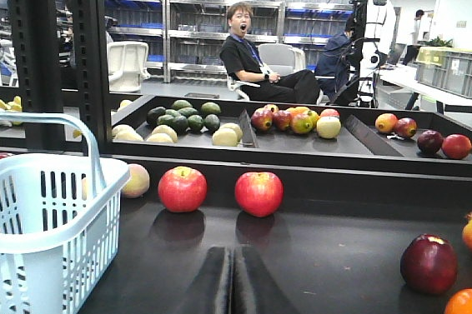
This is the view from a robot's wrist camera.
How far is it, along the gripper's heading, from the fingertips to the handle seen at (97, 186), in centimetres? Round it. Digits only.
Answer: 39
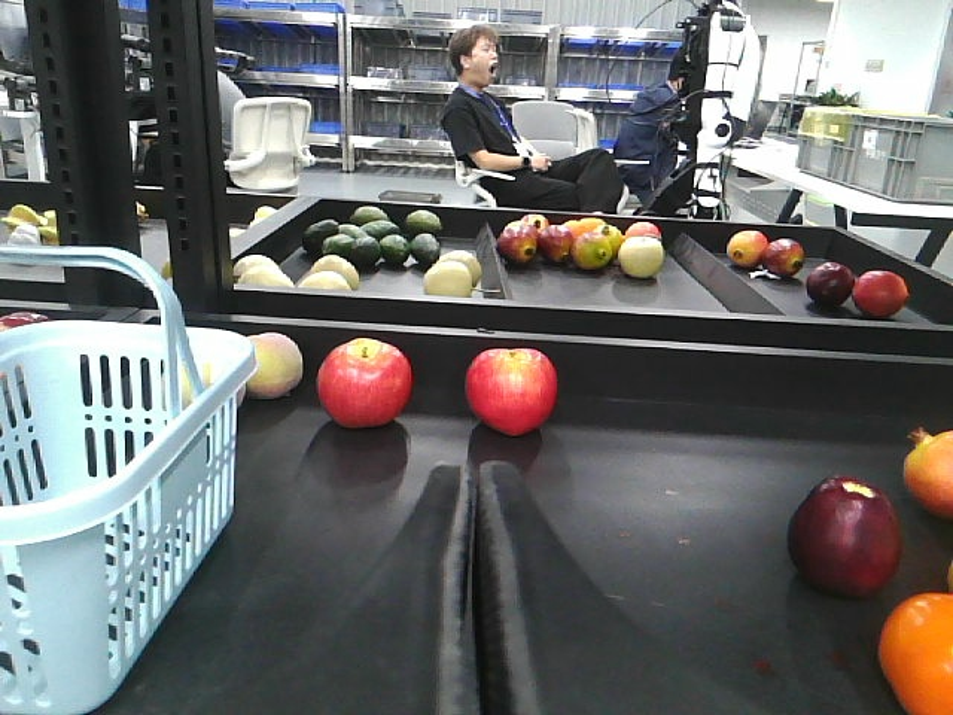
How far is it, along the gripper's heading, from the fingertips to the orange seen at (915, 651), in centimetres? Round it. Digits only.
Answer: 24
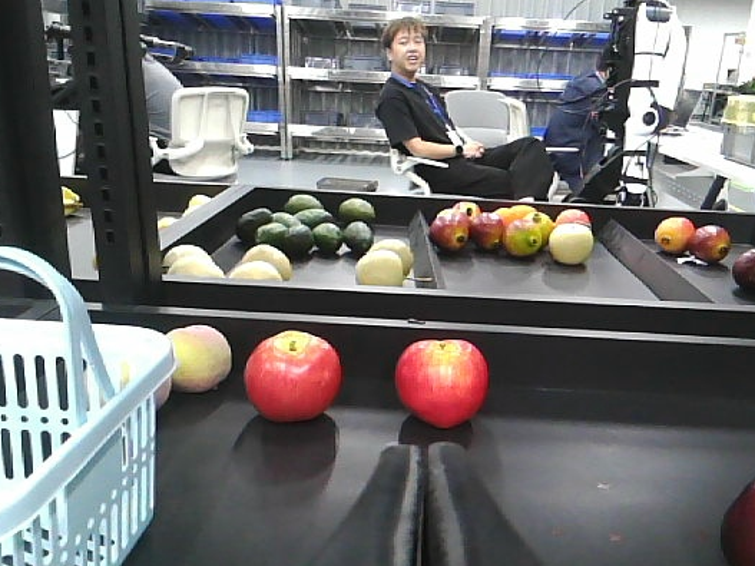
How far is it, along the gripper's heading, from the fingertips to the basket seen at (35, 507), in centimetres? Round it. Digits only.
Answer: 20
